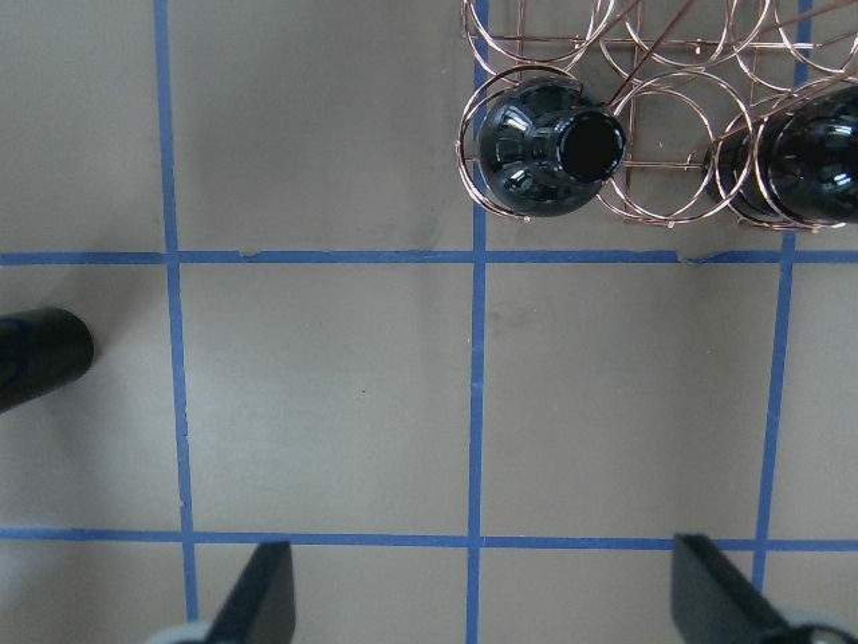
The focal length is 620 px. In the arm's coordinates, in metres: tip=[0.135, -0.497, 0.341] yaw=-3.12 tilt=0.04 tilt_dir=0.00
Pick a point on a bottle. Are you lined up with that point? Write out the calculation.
Bottle: at (553, 146)
Spot straight below the gripper: (464, 355)
Gap right in the image ≈ 0.032 m
Gap up in the image ≈ 0.116 m
Image right, in the arm's axes = (cos(yaw), sin(yaw)) = (cos(-3.12), sin(-3.12)) = (-1.000, -0.022)
Image up, in the arm's axes = (-sin(yaw), cos(yaw)) = (0.022, -1.000)
Move = gap right × image right + gap up × image up = 0.032 × (-1.000, -0.022) + 0.116 × (0.022, -1.000) = (-0.029, -0.117) m
New position = tip + move = (0.135, -0.497) + (-0.029, -0.117) = (0.106, -0.614) m
Distance to move = √((-0.029)² + (-0.117)²) = 0.121 m
Lined up (within 0.02 m)? 0.121 ≥ 0.02, so no
